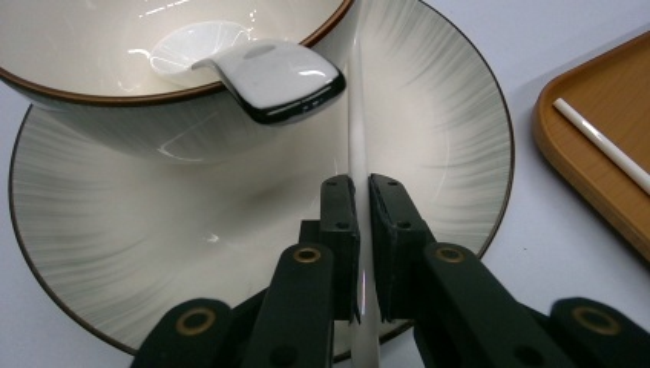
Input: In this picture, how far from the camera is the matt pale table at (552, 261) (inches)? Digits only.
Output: 5.0
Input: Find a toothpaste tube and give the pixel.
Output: Toothpaste tube not found
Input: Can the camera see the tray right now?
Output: Yep
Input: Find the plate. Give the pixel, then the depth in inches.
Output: (445, 115), 5.6 in
